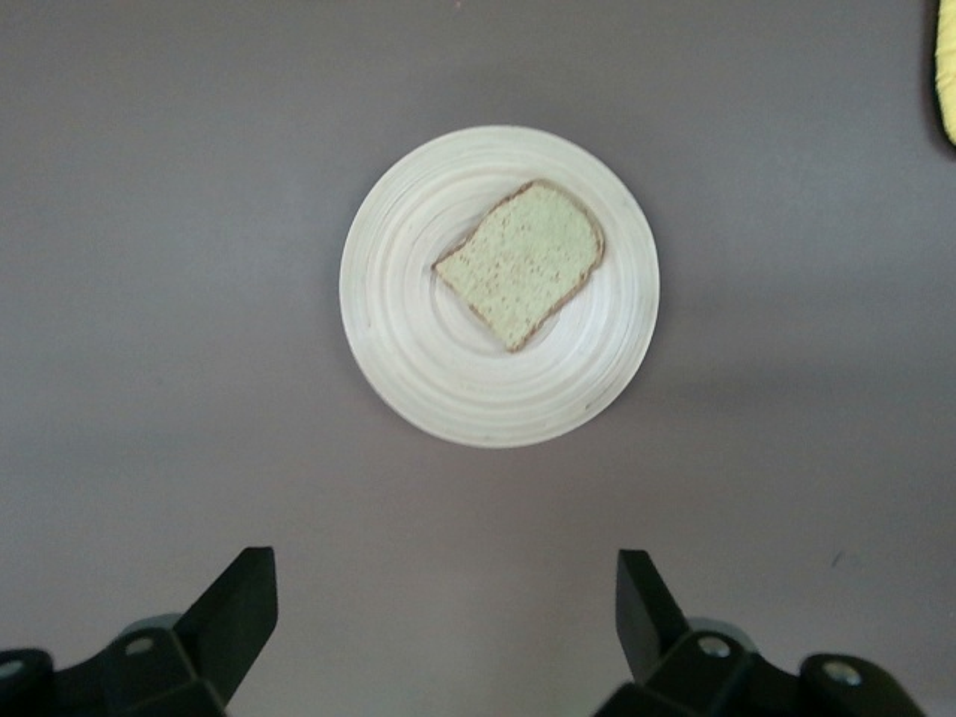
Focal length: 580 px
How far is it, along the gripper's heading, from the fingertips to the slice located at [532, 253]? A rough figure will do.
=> Roughly 39 centimetres ahead of the tips.
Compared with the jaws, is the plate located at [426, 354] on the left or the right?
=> For the plate located at [426, 354], it's left.
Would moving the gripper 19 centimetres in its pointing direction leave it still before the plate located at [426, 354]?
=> Yes
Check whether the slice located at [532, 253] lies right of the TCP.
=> Yes
